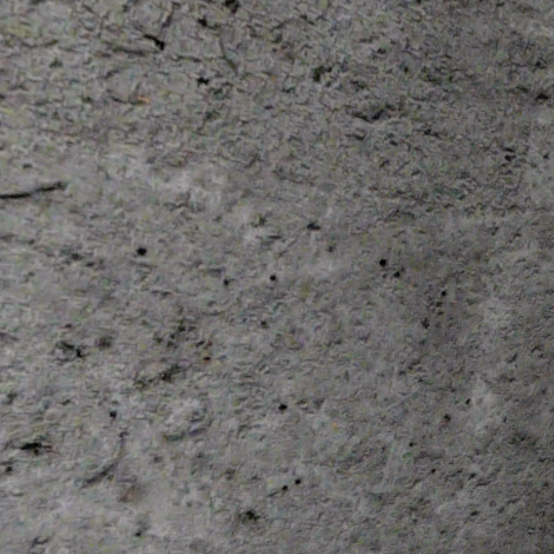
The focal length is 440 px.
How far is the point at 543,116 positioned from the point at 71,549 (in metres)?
1.68

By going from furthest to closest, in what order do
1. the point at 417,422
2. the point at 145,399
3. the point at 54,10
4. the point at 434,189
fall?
the point at 417,422 → the point at 434,189 → the point at 145,399 → the point at 54,10

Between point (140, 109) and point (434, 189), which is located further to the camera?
point (434, 189)

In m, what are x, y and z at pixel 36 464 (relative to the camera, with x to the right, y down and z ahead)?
(-0.53, 0.42, 1.05)

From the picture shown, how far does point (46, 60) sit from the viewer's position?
907mm

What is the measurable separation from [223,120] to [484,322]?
0.94 meters

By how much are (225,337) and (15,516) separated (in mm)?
601

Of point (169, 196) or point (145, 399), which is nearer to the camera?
point (169, 196)

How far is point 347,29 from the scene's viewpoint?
104cm

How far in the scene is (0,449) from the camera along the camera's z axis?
103cm

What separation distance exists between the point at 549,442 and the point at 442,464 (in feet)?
1.39

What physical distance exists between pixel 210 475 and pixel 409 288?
2.36 ft

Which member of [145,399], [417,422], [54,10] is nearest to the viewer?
[54,10]

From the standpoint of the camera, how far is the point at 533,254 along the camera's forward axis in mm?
1302

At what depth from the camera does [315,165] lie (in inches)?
42.6

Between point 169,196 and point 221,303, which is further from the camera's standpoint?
point 221,303

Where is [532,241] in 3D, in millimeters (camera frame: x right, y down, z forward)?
(783, -111, 1292)

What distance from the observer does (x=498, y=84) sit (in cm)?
117

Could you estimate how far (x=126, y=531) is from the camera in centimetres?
113

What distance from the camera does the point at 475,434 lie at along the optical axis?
1.37m

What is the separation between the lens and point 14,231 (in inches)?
37.5

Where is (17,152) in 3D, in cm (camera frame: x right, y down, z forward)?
(-52, -25, 93)

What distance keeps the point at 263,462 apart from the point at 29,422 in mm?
560
